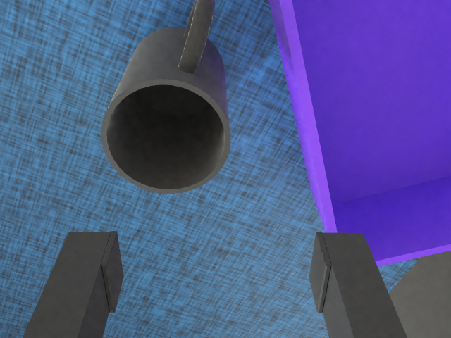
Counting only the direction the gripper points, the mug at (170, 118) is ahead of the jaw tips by 19.2 cm.
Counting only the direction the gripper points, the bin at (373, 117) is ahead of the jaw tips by 20.3 cm.
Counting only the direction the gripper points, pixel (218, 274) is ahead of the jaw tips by 20.2 cm.
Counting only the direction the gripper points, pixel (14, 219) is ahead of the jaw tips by 19.8 cm.
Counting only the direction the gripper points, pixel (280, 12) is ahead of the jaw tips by 13.7 cm.
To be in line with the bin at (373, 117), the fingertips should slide 12.0 cm to the right.
